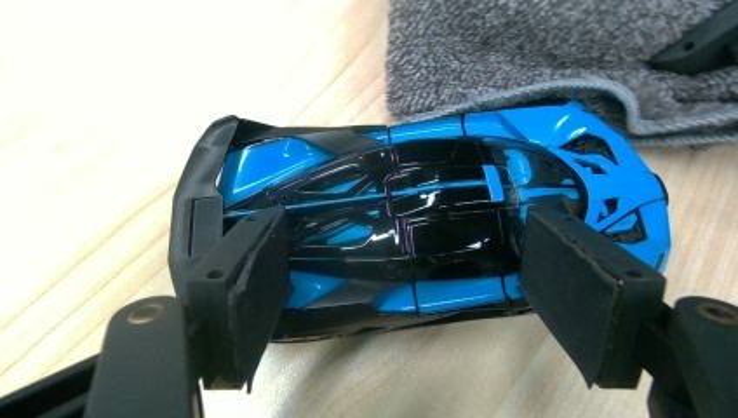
Q: is the point at (246, 134) closer than 4.7 centimeters to the camera
(yes/no)
A: No.
Q: The point at (549, 197) is how far from the camera?
A: 11.2 centimeters.
Q: If you stretched a string from the point at (711, 105) straight to the point at (373, 267), how long would it be?
A: 13.3 centimeters.
Q: What's nearer the camera in this picture, the point at (373, 267) or the point at (167, 75)?
A: The point at (373, 267).
Q: Where along the depth axis is the point at (308, 147), counting from the camera?
A: 11.7 centimeters.
